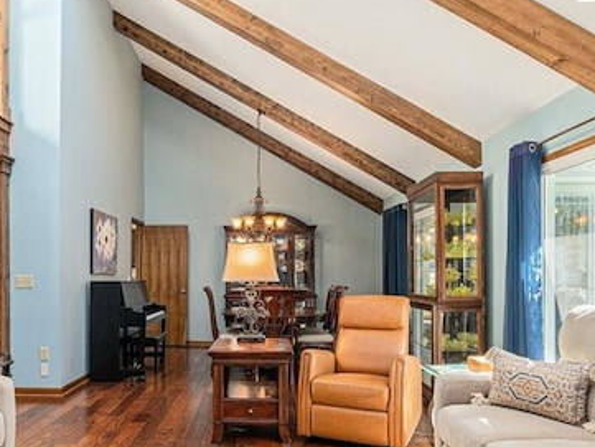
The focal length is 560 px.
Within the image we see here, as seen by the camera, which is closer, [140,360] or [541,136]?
[541,136]

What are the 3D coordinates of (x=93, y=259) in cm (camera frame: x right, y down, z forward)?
(-225, 40, 594)

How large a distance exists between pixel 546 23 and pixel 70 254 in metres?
4.25

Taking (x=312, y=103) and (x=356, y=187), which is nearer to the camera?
(x=312, y=103)

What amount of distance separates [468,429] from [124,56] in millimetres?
6941

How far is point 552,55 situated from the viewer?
11.3 ft

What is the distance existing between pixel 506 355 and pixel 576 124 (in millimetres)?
1690

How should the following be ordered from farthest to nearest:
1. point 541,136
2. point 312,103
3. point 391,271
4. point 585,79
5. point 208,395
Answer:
point 391,271 > point 312,103 > point 208,395 > point 541,136 > point 585,79

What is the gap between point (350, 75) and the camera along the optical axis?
5.31 meters

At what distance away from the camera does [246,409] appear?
3.67 metres

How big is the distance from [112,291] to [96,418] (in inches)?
76.0

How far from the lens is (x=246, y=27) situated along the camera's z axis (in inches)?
209

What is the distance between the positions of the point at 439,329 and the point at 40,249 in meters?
3.70

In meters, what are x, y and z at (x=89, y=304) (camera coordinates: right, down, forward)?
(-2.24, 0.87, 5.76)

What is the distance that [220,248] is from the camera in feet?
30.3

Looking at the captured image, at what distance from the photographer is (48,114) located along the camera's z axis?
5.12 metres

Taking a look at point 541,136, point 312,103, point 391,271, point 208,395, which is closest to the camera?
point 541,136

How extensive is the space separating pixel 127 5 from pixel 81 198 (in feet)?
8.60

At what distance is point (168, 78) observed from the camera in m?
8.92

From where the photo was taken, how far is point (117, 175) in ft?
24.0

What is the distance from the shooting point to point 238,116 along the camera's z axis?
8962mm

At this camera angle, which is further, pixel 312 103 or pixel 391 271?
pixel 391 271

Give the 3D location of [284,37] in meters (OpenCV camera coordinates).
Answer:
(-0.14, -1.68, 5.28)
